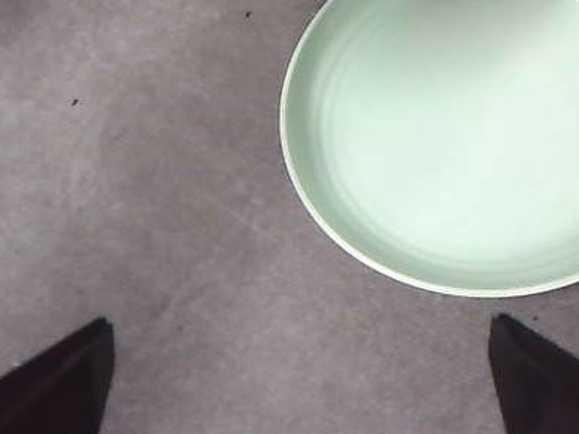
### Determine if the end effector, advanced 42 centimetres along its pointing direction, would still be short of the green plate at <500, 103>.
No

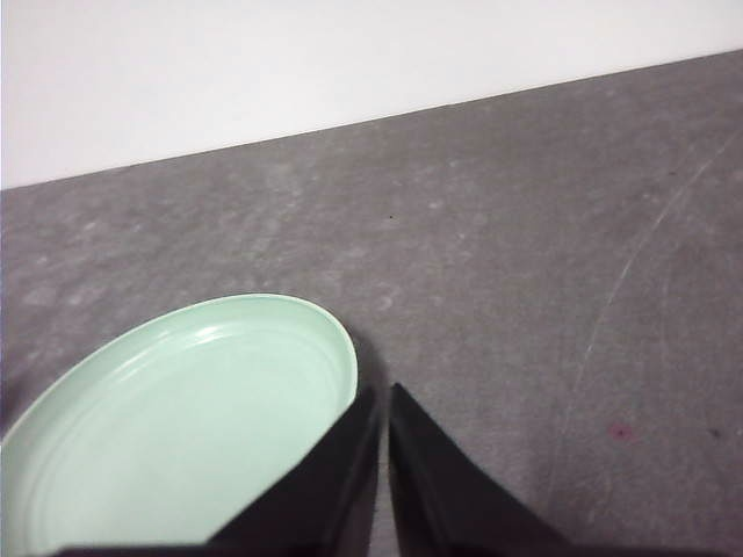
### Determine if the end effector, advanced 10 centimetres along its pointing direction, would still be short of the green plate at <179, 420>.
Yes

